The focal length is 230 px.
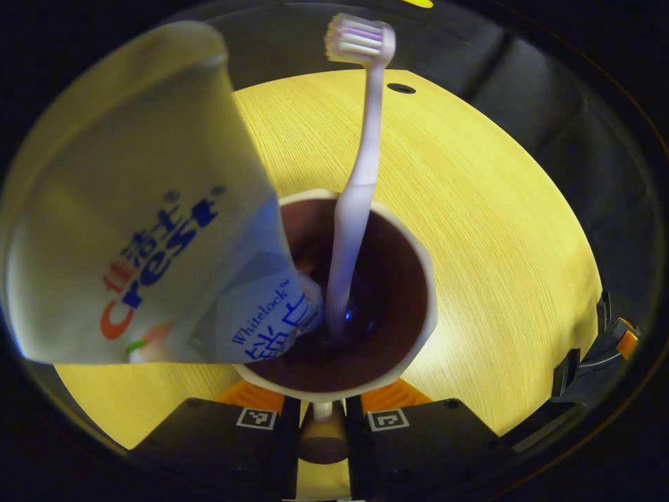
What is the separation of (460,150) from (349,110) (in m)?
0.164

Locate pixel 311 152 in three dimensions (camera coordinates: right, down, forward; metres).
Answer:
(-0.024, -0.123, 0.222)

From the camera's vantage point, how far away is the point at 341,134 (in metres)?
0.233

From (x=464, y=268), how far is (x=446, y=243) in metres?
0.031

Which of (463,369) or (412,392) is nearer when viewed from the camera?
(412,392)

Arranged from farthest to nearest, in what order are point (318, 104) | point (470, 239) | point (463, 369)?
point (318, 104) > point (470, 239) > point (463, 369)

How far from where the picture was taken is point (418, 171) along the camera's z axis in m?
0.217

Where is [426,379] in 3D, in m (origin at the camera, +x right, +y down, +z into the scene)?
(0.079, 0.122, 0.147)

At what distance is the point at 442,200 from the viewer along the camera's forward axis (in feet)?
0.673

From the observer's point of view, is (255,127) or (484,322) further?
(255,127)

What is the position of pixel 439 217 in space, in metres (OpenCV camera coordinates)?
(0.102, -0.037, 0.198)

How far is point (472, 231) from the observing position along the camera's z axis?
0.638 feet

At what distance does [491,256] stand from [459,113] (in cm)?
30.4

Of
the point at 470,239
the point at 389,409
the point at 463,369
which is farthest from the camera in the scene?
the point at 470,239

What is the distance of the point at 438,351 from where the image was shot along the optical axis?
15.6cm

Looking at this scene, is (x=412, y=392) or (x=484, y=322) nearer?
(x=412, y=392)

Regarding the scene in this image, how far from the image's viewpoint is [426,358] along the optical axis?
6.06 inches

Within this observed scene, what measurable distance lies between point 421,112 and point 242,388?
406 mm

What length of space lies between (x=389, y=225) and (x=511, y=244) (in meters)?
0.204

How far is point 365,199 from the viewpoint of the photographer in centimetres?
8.3

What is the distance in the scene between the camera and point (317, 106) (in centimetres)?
25.6

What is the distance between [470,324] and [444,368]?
0.049 meters

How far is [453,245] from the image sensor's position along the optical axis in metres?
0.189
